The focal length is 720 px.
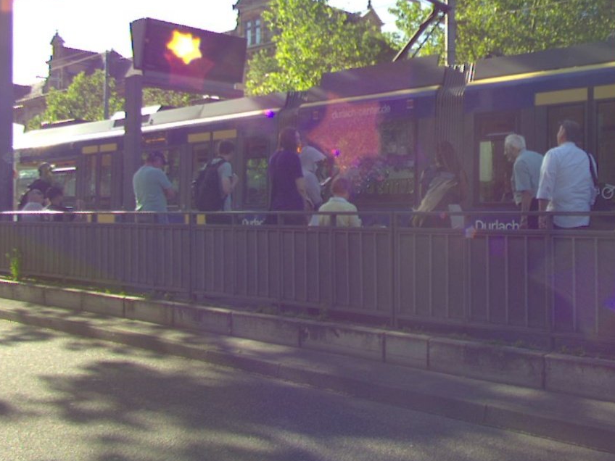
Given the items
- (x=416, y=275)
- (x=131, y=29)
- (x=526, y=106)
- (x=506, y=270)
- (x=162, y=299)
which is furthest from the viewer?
(x=131, y=29)

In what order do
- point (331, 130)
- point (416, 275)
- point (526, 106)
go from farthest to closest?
point (331, 130) > point (526, 106) > point (416, 275)

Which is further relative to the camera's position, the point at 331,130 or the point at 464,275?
the point at 331,130

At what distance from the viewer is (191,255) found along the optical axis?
25.8 ft

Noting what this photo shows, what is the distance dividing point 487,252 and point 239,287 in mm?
2918

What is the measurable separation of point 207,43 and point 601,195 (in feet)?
20.2

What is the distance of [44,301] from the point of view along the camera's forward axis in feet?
33.3

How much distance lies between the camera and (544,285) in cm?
494

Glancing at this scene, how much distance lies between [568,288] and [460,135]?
17.2ft

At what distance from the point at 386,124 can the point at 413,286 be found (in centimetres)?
539

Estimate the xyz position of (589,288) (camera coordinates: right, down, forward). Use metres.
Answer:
(1.88, 0.38, 4.66)

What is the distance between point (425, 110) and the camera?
1022 centimetres

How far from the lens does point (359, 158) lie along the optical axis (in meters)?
14.2

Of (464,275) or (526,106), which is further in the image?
(526,106)

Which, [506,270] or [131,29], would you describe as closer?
[506,270]

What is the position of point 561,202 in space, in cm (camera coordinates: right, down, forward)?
(220, -23, 603)

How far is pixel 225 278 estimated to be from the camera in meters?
7.52

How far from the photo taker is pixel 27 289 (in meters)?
10.5

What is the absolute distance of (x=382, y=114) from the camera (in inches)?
427

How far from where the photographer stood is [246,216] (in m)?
7.22

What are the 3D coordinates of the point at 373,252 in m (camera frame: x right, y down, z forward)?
(0.58, 0.18, 6.10)

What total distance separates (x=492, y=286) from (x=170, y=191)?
4.76 metres

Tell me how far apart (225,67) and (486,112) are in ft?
12.5
